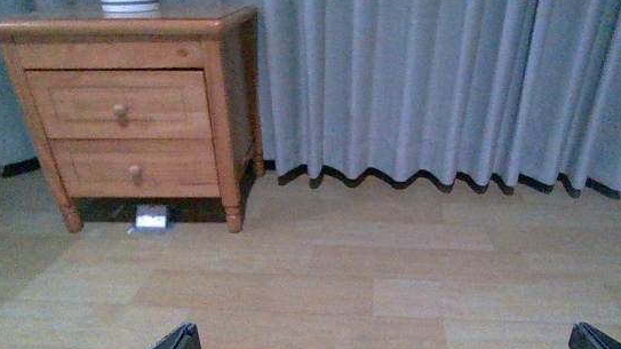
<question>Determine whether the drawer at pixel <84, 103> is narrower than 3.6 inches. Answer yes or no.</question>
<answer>No</answer>
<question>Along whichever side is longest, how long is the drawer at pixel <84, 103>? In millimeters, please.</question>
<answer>From one end to the other, the drawer at pixel <84, 103> is roughly 365 millimeters.</answer>
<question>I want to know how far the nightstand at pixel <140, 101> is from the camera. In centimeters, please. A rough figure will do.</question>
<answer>From the lens, the nightstand at pixel <140, 101> is about 95 centimeters away.</answer>
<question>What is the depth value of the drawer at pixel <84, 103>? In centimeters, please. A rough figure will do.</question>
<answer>The drawer at pixel <84, 103> has a depth from the camera of 96 centimeters.</answer>
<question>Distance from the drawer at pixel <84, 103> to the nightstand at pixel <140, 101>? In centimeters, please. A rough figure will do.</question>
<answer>The Euclidean distance from the nightstand at pixel <140, 101> to the drawer at pixel <84, 103> measures 12 centimeters.</answer>
